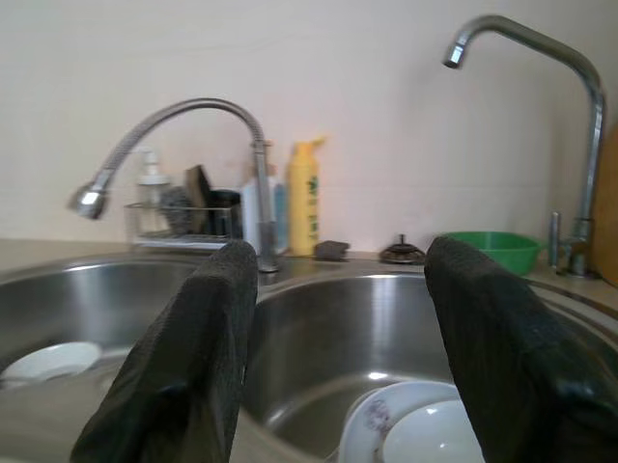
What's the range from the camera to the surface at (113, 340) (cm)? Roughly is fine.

65 cm.

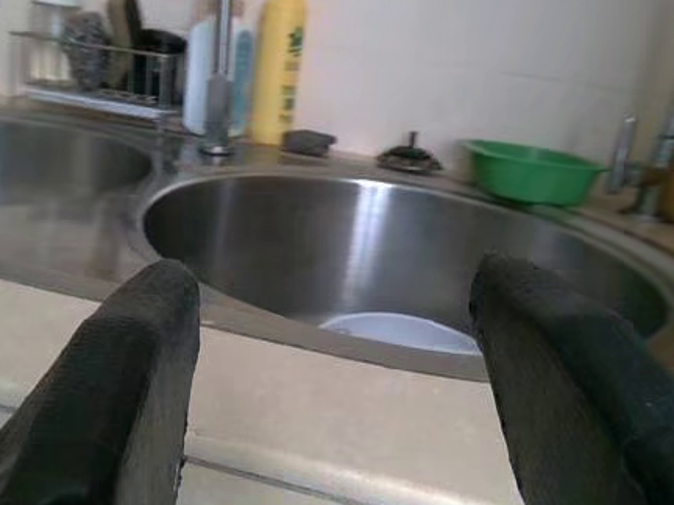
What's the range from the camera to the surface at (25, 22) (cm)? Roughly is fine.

78 cm.

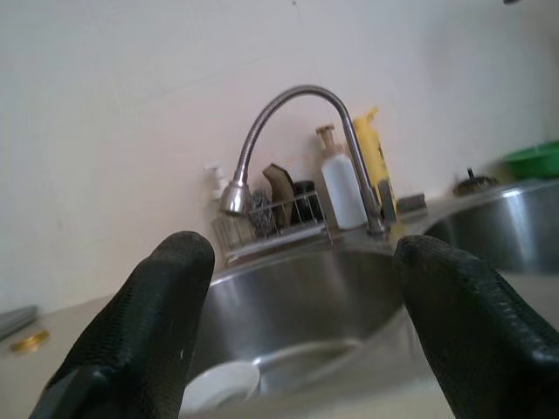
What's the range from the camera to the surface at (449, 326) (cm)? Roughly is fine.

7 cm.

